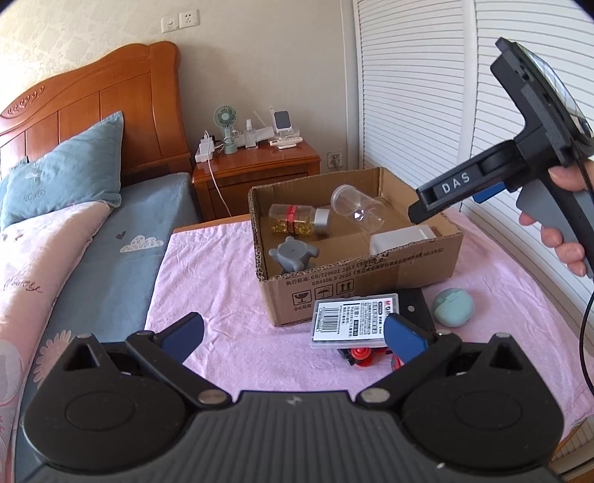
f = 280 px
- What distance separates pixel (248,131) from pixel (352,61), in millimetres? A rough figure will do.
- The distance separating pixel (248,131) and pixel (352,61) is roughly 630 mm.
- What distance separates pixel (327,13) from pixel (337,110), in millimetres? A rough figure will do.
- The distance separating pixel (327,13) and pixel (337,110) is roughly 526 mm.
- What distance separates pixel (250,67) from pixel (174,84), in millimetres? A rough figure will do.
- The distance separating pixel (250,67) and pixel (174,84) is roughly 362 mm.
